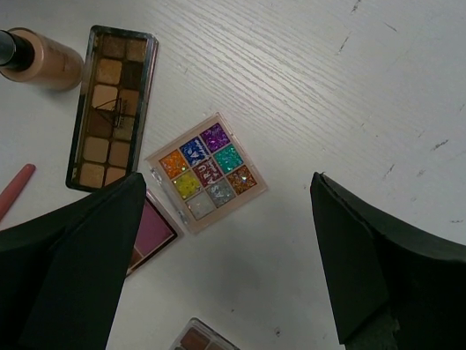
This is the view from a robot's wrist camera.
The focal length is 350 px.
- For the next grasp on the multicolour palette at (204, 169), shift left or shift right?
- left
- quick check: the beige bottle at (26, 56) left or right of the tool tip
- left
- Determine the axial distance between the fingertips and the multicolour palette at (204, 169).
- about 7.1 cm
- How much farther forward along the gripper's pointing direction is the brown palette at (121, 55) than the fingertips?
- about 14.2 cm
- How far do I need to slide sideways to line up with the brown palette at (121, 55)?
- left: 8.9 cm
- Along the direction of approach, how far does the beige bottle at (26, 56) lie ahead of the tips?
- about 9.9 cm
